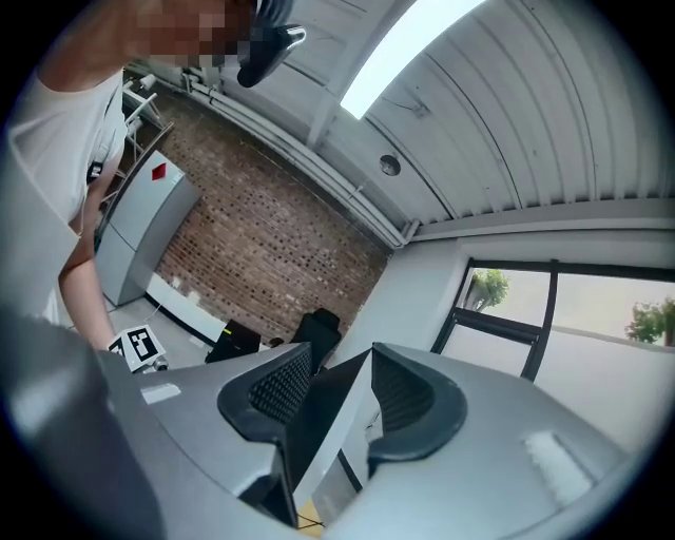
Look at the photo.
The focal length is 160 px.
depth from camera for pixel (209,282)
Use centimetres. 160.7 centimetres
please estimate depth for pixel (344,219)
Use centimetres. 222.4 centimetres
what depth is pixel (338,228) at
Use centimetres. 219.0 centimetres
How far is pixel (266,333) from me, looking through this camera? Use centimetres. 188.3 centimetres
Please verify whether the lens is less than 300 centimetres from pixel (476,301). Yes
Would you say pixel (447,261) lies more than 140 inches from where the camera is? No
